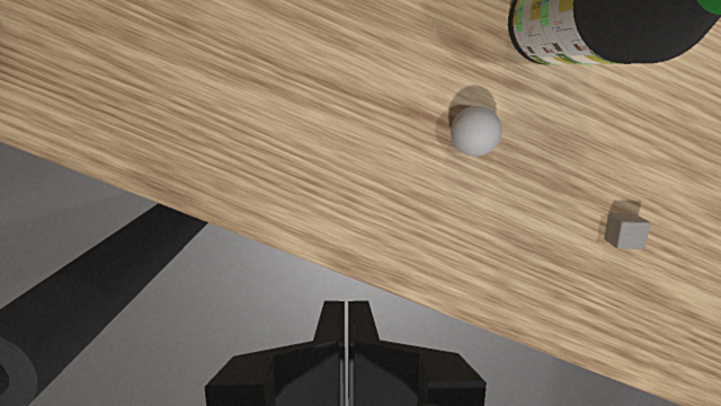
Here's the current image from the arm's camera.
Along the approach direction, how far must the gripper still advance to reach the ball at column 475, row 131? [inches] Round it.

9 inches

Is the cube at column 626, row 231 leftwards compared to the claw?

nope

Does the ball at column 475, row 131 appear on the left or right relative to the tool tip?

right

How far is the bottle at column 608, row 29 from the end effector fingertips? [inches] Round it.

8 inches

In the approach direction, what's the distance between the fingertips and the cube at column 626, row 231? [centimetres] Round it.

25 centimetres

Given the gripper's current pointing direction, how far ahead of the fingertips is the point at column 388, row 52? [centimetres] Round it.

28 centimetres

